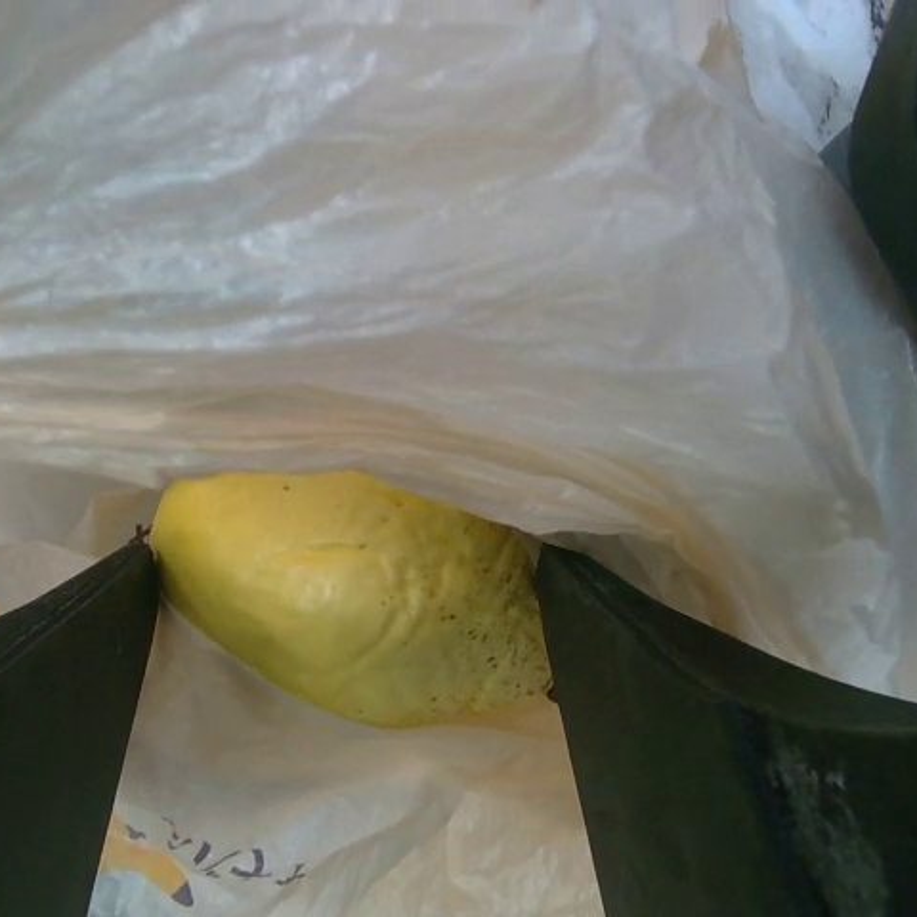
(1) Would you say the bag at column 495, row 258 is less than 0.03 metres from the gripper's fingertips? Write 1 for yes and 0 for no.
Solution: 0
